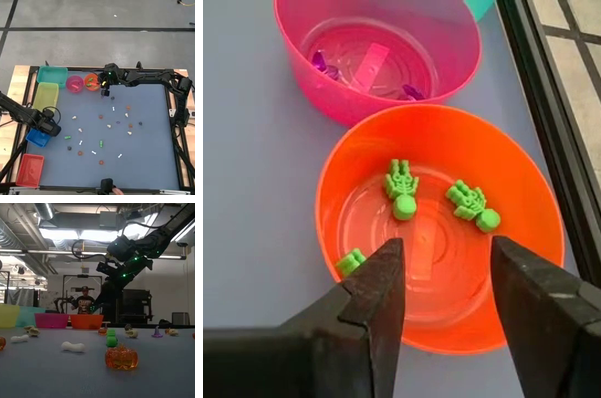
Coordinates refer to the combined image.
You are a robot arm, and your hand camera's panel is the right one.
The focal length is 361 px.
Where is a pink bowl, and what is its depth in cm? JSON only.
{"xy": [445, 66], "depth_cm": 24.1}
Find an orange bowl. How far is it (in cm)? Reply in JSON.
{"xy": [524, 221], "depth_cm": 19.4}
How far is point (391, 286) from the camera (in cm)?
7.8
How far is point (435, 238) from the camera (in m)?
0.200
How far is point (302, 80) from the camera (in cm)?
20.0
